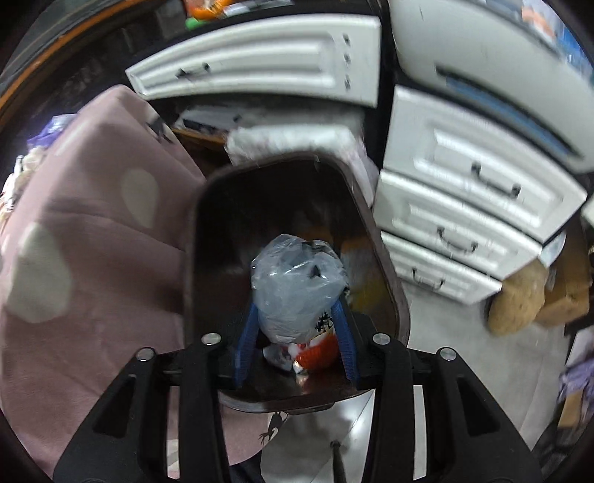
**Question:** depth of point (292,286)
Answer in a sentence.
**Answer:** That's 104 mm.

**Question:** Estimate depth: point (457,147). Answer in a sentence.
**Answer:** I'd estimate 281 mm.

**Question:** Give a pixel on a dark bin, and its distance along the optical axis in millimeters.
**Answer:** (386,260), 204 mm

